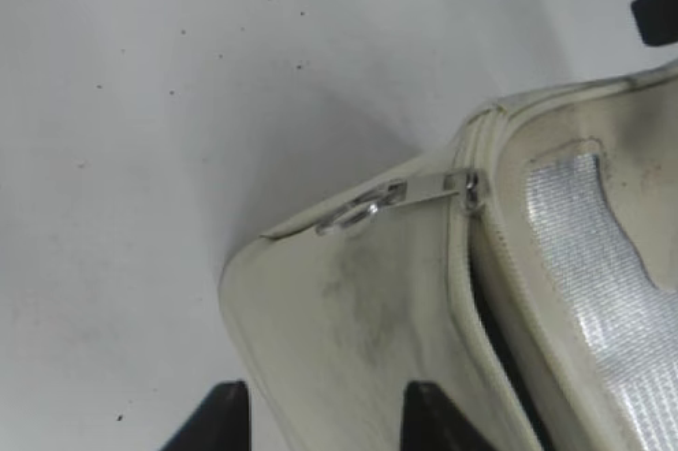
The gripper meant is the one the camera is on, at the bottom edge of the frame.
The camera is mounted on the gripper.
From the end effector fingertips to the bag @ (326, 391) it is 4.5 inches.
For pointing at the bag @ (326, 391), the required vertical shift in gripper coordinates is down.
